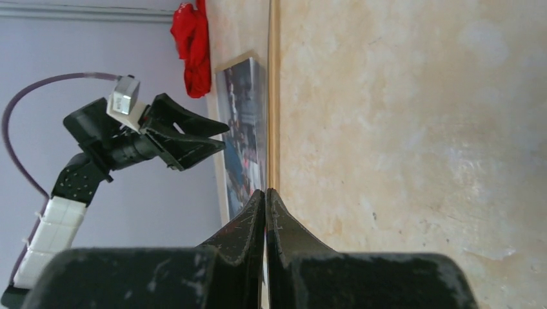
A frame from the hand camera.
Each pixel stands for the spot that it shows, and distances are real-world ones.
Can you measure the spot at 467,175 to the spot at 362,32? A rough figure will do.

roughly 12 cm

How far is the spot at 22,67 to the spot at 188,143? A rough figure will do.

roughly 64 cm

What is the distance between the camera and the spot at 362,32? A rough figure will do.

roughly 20 cm

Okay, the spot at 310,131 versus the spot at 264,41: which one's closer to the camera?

the spot at 310,131

